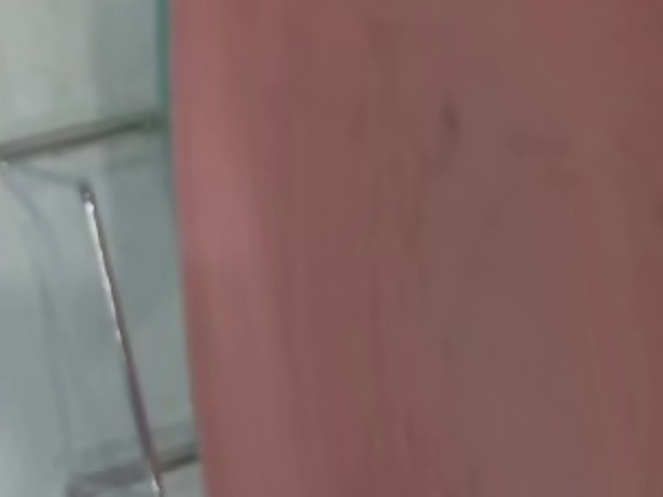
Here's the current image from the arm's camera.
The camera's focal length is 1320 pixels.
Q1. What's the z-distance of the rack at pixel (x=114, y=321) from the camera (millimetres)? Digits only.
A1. 346

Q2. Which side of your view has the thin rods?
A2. The left side

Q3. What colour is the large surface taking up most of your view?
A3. Dull reddish pink

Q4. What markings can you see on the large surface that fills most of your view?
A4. It has a few faint dark smudges and streaks.

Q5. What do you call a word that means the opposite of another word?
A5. A word that means the opposite of another is called an antonym.

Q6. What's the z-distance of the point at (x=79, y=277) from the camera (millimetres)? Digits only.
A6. 346

